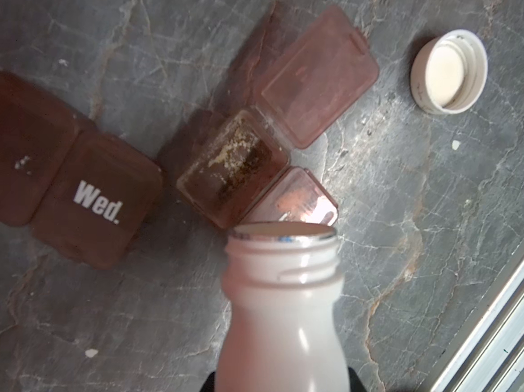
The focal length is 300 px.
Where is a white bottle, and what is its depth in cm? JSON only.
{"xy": [282, 381], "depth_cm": 6.3}
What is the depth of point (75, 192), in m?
0.099
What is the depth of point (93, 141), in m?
0.097
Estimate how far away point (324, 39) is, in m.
0.101
